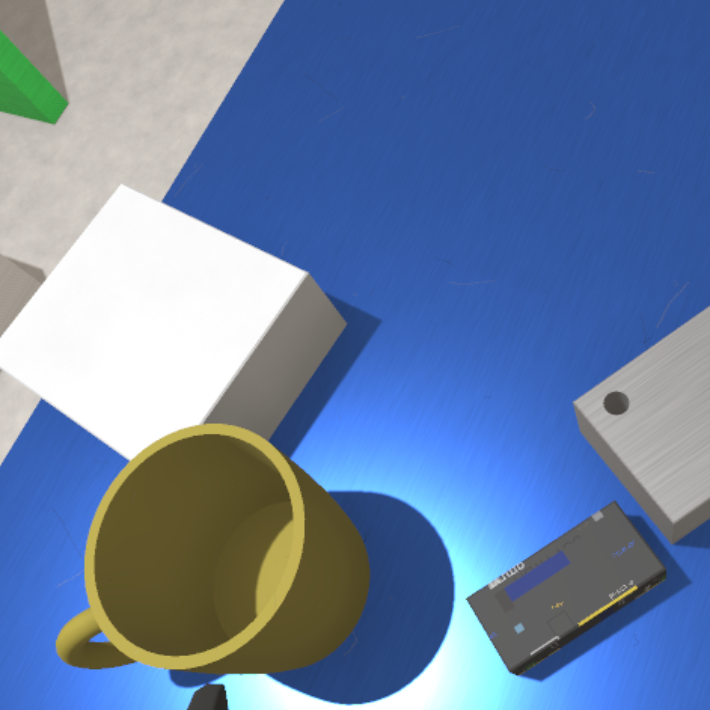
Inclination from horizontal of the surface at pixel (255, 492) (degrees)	84
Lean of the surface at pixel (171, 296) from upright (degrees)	90
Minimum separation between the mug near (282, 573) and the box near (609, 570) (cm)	4.3
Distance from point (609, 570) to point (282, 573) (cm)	13.7
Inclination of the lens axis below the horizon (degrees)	58
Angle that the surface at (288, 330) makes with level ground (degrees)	90
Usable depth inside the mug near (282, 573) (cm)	7.8
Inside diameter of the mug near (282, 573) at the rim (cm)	7.5
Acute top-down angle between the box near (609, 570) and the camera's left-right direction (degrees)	28
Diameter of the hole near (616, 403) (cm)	0.9
